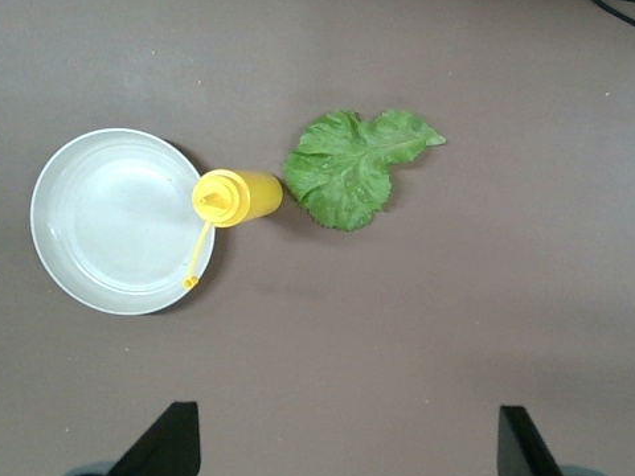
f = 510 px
Before I go further, how long is the leaf near 351,164, in inches?
About 5.7 inches.
The leaf near 351,164: how wide, in inches?
About 4.1 inches.
